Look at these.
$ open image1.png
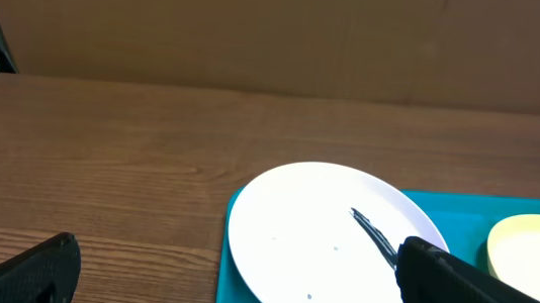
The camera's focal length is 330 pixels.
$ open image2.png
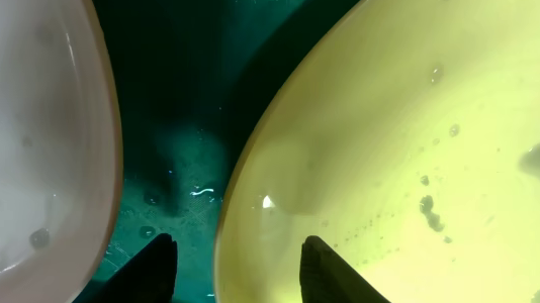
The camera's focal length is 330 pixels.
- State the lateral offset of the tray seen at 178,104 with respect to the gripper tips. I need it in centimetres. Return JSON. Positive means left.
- {"left_cm": 1.5}
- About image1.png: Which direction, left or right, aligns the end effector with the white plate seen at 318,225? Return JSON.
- {"estimate": "right"}
